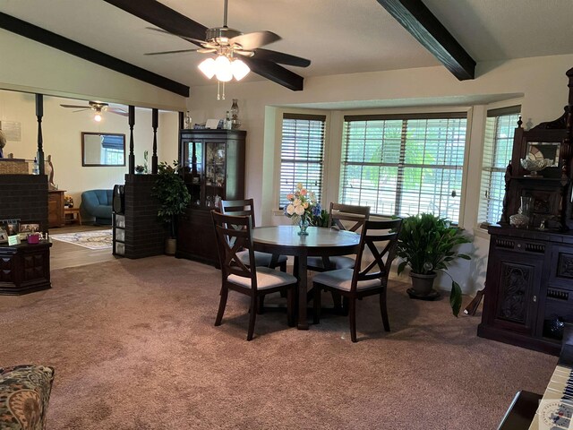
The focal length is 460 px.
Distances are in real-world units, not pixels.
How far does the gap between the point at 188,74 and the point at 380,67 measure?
2.60 metres

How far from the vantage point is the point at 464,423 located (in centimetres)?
254

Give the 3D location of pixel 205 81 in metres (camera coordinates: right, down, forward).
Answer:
(-1.11, -1.82, 6.27)

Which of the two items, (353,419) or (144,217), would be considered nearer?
(353,419)

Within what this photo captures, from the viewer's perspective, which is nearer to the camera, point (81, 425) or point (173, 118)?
point (81, 425)

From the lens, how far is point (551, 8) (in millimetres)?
3104

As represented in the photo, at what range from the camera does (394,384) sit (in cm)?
293

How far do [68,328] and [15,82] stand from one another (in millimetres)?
2891

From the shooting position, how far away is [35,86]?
508cm

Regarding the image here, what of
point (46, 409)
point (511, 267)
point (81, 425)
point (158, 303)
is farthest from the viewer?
point (158, 303)

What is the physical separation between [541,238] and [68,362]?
351 cm

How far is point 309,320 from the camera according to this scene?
13.2 feet

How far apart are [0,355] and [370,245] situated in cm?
276

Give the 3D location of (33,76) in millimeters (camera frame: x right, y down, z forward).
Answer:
(-2798, -1530, 5059)

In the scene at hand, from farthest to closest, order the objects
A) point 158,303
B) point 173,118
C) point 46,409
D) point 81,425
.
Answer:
point 173,118 → point 158,303 → point 81,425 → point 46,409

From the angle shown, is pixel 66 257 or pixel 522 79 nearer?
pixel 522 79

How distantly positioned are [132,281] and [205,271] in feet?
2.93

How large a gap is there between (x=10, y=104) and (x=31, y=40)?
130 inches

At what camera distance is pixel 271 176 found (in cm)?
603

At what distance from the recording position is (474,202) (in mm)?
4945

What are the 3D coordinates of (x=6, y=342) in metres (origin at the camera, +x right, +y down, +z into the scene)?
(-2.05, 0.93, 3.35)

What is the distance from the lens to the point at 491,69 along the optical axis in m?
4.23

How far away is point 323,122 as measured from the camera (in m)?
6.05
